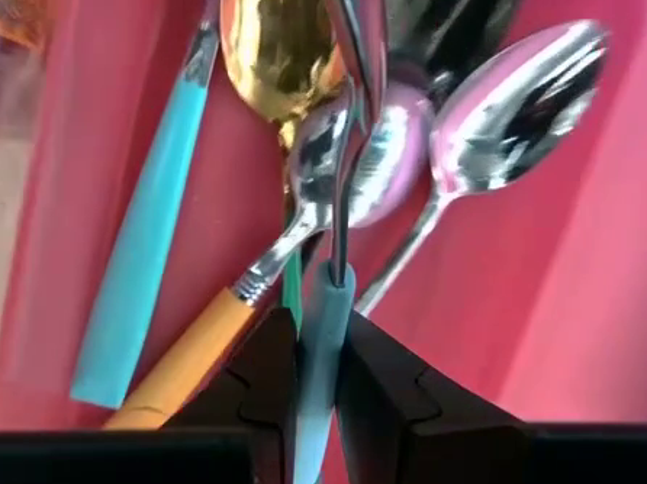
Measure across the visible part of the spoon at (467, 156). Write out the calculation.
Physical size ≈ 3.2 cm
Opposite edges: (436, 122), (498, 189)
Size in pixels = √((498 − 436)² + (189 − 122)²) = 91 px
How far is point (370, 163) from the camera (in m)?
0.153
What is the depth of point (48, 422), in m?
0.172
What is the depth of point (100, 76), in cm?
14.9
